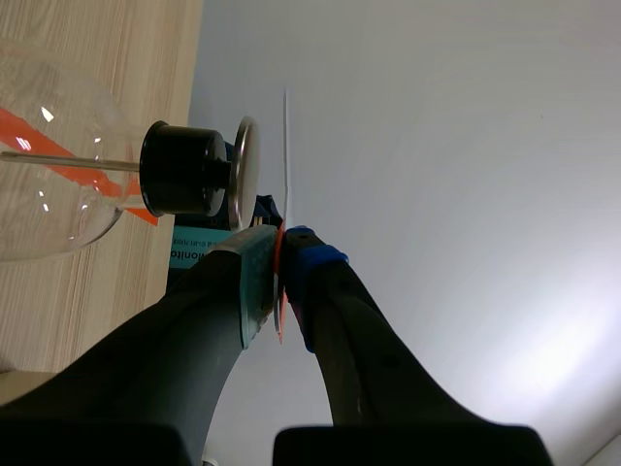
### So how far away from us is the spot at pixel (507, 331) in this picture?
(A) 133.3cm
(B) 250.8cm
A

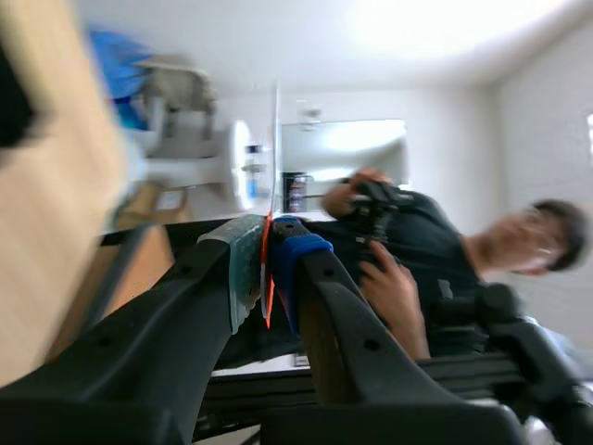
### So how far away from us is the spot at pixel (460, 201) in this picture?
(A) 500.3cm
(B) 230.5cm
B

